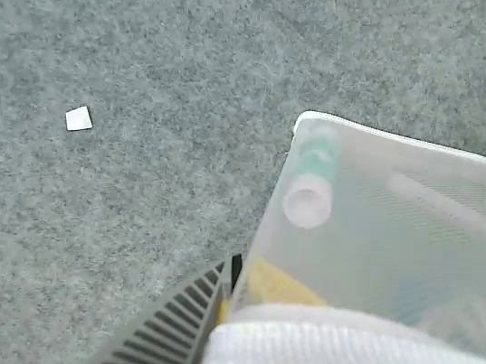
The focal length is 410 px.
Q1. If this shot were displayed unmirrored, unlike a selfie preview, is the small white scrap at (x=78, y=118) on the right or left of the pale cap at (x=309, y=185)?
A1. left

Q2. Moving your eyes upward from the bottom of the picture, which do you hit first: the small white scrap at (x=78, y=118) or the pale cap at (x=309, y=185)?
A2. the pale cap

Q3. Looking at a transparency of this image from the side where it reads correctly, is the thin white stick at (x=459, y=216) to the left or right?
A3. right

Q4. Which direction word would guide someone correctly about where the pale cap at (x=309, y=185) is relative to the thin white stick at (x=459, y=216), right or left?
A4. left

